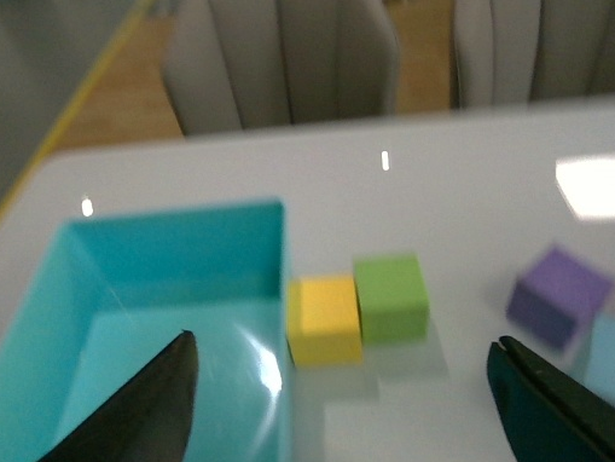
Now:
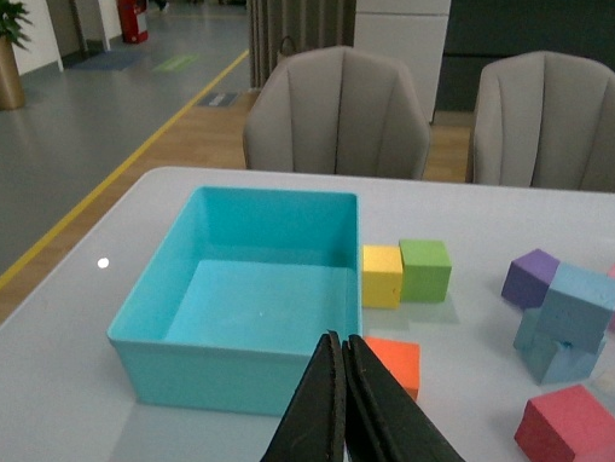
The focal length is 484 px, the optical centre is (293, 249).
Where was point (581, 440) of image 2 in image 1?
out of view
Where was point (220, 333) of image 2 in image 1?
hidden
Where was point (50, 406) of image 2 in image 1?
out of view
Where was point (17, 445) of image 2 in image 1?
out of view
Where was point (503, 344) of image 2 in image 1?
hidden
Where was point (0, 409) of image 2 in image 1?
out of view
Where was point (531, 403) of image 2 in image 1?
out of view
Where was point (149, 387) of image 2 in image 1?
out of view
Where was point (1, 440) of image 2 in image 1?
out of view
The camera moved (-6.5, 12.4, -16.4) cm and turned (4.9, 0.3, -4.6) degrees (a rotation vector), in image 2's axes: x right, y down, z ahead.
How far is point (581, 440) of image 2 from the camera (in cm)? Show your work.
Same point in image 1: out of view, so can't triangulate
Estimated depth ≈ 39.2 cm
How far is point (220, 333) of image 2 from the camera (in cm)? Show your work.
Same point in image 1: hidden, so can't triangulate
Estimated depth ≈ 58.4 cm
